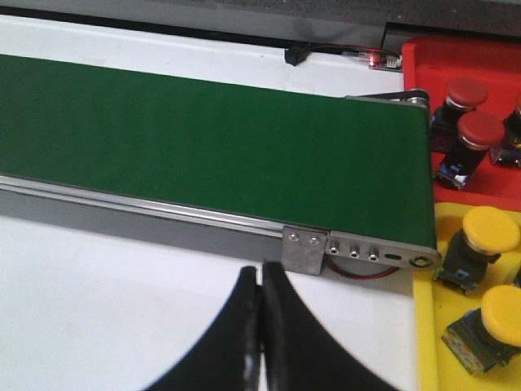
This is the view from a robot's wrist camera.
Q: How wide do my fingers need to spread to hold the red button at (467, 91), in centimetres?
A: 3.5 cm.
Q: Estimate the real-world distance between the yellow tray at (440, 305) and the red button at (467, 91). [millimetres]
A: 195 mm.
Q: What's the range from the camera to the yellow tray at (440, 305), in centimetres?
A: 32.9 cm.
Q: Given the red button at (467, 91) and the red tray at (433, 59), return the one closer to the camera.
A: The red button.
